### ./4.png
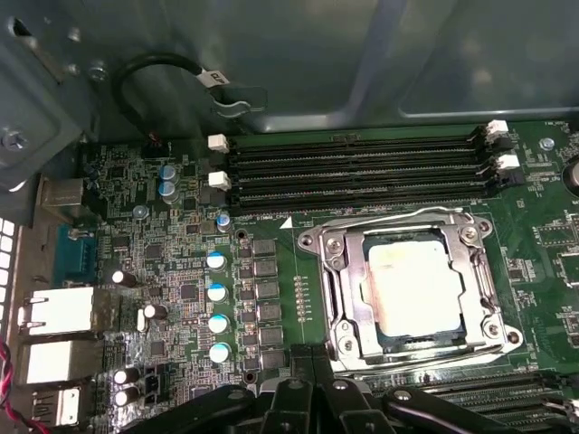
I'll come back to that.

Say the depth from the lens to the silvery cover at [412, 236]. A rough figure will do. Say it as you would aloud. eighteen centimetres
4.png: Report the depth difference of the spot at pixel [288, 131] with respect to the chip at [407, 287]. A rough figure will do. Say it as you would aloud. three centimetres
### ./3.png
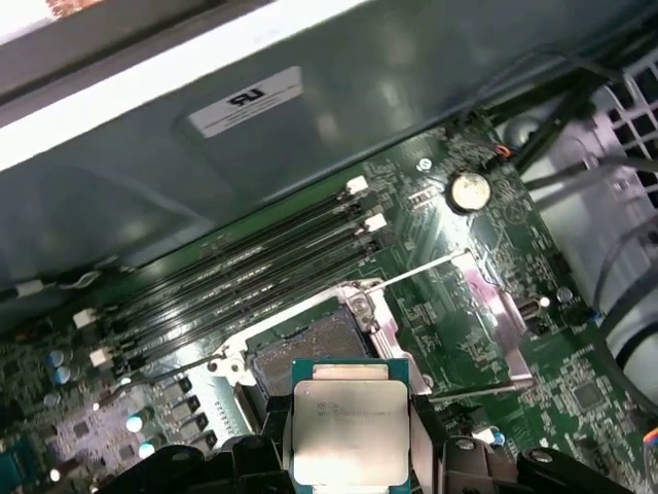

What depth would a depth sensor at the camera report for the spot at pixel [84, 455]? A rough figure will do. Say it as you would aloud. twenty-one centimetres
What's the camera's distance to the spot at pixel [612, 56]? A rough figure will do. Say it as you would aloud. twenty-one centimetres
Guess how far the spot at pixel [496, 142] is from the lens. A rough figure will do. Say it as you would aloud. twenty-two centimetres
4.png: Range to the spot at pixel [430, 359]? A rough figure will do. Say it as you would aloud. sixteen centimetres
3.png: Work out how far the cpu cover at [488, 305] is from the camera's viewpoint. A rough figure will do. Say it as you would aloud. twenty-one centimetres
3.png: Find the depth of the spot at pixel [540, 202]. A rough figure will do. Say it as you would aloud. twenty-three centimetres
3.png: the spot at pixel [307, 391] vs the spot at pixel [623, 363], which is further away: the spot at pixel [623, 363]
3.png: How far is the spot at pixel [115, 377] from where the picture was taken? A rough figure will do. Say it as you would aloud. nineteen centimetres
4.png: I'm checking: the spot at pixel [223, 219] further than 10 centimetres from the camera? yep
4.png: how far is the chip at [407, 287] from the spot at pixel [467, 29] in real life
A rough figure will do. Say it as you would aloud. eleven centimetres
